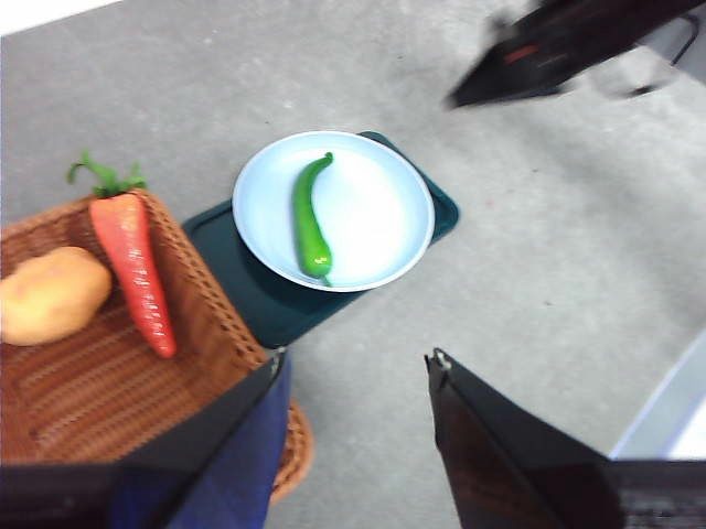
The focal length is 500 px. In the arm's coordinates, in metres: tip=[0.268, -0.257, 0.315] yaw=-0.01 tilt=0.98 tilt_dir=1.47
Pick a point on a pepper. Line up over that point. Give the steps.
Pepper: at (308, 215)
Spot straight below the gripper: below the image
Error right in the image ≈ -0.020 m
Error up in the image ≈ 0.271 m
Image right, in the arm's axes = (cos(yaw), sin(yaw)) = (cos(-0.01), sin(-0.01)) = (1.000, -0.010)
Image up, in the arm's axes = (-sin(yaw), cos(yaw)) = (0.010, 1.000)
Move = error right · image right + error up · image up = -0.020 · (1.000, -0.010) + 0.271 · (0.010, 1.000) = (-0.017, 0.271) m
Goal = tip + move = (0.268, -0.257) + (-0.017, 0.271) = (0.251, 0.014) m
Distance to move = √((-0.017)² + 0.271²) = 0.272 m
Lined up to begin with (within 0.02 m)? 0.272 ≥ 0.02, so no
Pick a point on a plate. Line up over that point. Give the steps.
Plate: at (393, 175)
Spot straight below the gripper: below the image
Error right in the image ≈ 0.071 m
Error up in the image ≈ 0.351 m
Image right, in the arm's axes = (cos(yaw), sin(yaw)) = (cos(-0.01), sin(-0.01)) = (1.000, -0.010)
Image up, in the arm's axes = (-sin(yaw), cos(yaw)) = (0.010, 1.000)
Move = error right · image right + error up · image up = 0.071 · (1.000, -0.010) + 0.351 · (0.010, 1.000) = (0.075, 0.350) m
Goal = tip + move = (0.268, -0.257) + (0.075, 0.350) = (0.343, 0.093) m
Distance to move = √(0.075² + 0.350²) = 0.358 m
Lined up to begin with (within 0.02 m)? 0.358 ≥ 0.02, so no
